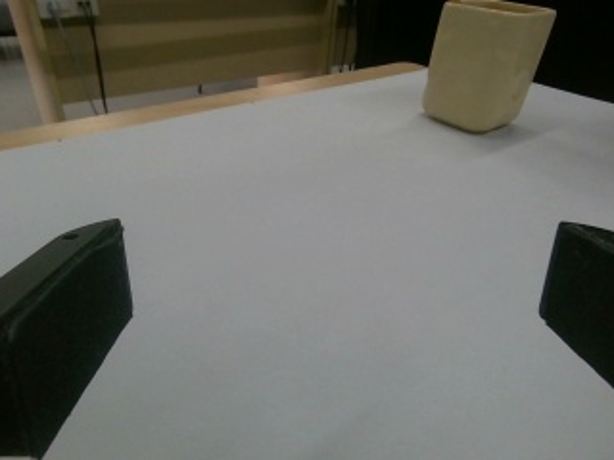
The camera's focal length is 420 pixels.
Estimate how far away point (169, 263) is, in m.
0.24
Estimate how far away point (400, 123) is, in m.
0.43
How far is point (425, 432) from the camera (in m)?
0.16
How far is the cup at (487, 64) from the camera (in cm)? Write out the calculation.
Physical size ≈ 10.1 cm
Opposite edges: (431, 50), (534, 76)
Size in the image = √((534 − 431)² + (76 − 50)²) = 106 px
Depth = focal length × physical size ÷ size in the image = 420 × 10.1 ÷ 106 = 40.0 cm
